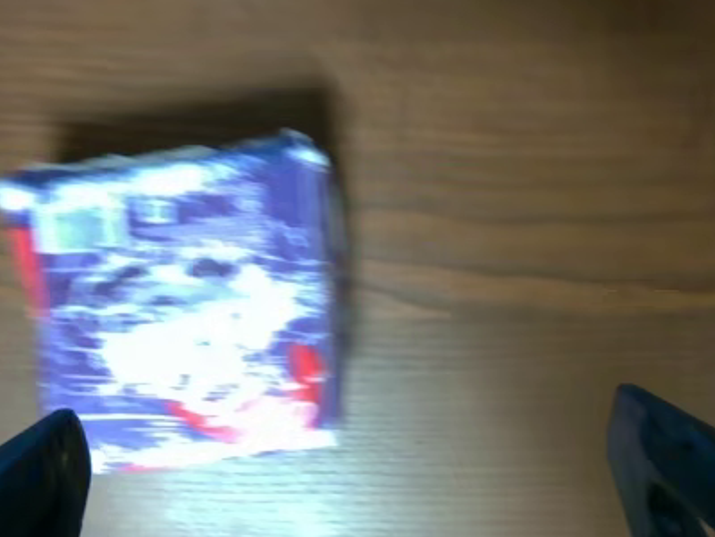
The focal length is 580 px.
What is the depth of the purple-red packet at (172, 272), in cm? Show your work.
Real size ≈ 12.3 cm
Endpoints: (156, 154), (198, 463)
Apparent size = sqrt((198 - 156)^2 + (463 - 154)^2) = 312 px
Depth = focal length * real size / apparent size = 580 * 12.3 / 312 = 22.9 cm
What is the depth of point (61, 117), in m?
0.267
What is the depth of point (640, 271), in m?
0.276
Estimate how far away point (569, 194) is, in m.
0.271
